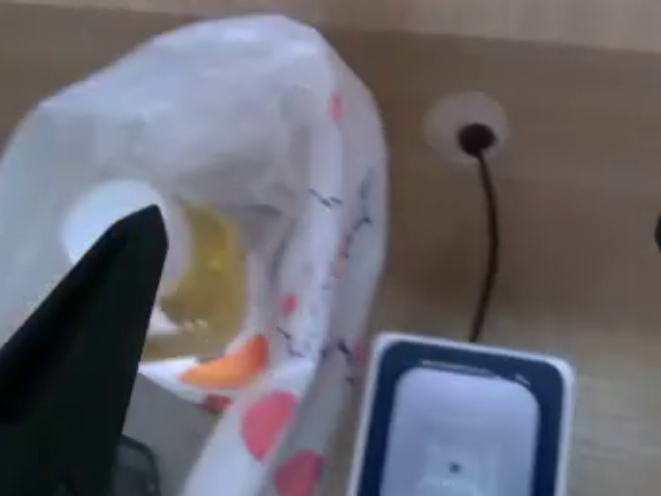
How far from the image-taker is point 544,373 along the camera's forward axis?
28.8cm

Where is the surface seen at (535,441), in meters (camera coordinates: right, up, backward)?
(0.093, -0.087, -0.277)

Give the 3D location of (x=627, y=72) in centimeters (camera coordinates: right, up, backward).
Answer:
(21.5, 12.7, -44.3)

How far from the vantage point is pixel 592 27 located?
42.0 cm

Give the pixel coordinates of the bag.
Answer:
(35, 297)

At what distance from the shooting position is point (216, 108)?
342 mm

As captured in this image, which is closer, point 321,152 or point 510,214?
point 321,152

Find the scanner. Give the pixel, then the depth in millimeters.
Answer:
[458,450], 281 millimeters

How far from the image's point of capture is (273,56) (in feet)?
1.03

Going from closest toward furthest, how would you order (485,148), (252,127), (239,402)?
(239,402)
(252,127)
(485,148)

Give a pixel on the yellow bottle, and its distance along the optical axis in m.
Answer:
(187,258), 0.241 m

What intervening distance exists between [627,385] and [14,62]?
53.4cm

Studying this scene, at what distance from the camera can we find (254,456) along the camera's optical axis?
0.24 metres

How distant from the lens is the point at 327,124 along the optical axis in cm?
29.6

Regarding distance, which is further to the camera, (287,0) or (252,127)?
(287,0)

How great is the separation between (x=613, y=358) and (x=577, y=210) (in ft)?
0.34

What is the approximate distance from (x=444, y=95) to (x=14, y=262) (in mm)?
309

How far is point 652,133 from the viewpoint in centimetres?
42.6

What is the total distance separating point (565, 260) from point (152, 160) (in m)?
0.26

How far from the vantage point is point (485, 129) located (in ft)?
1.46
